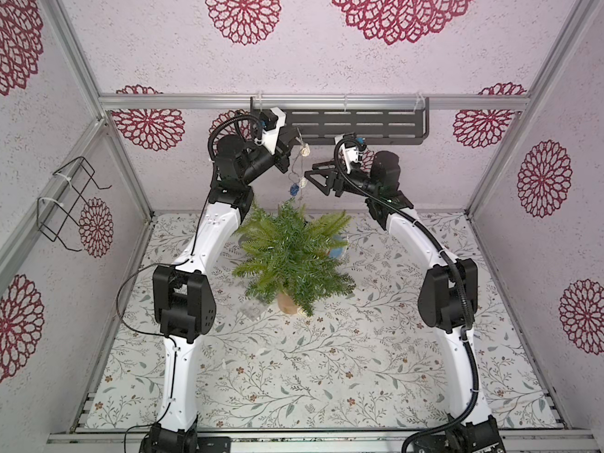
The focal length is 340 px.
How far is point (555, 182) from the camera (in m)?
0.90
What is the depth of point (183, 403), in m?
0.64
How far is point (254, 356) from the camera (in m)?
0.90
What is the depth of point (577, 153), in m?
0.83
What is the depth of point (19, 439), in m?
0.71
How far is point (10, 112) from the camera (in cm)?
67.5
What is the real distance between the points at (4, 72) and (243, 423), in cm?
88.0
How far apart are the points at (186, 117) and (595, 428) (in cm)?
128.9
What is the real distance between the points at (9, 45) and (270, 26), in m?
0.54
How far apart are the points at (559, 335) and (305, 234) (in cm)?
71.8
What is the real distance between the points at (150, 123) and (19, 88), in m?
0.35
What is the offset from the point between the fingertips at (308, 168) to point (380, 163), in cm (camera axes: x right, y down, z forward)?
15.7, 1.4, -12.0
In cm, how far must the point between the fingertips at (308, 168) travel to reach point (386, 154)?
20.3
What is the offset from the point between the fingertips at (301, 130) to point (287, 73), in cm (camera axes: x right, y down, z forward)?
-3.5, -18.5, 10.1
